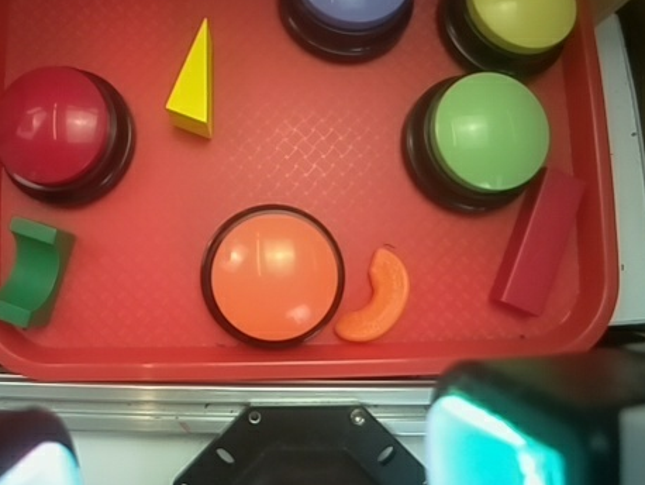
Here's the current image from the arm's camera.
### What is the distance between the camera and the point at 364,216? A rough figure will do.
Around 31 cm

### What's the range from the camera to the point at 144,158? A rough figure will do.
Around 29 cm

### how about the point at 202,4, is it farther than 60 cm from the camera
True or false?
False

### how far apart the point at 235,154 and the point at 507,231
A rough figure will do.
Around 18 cm

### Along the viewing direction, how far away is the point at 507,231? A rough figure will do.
Around 32 cm

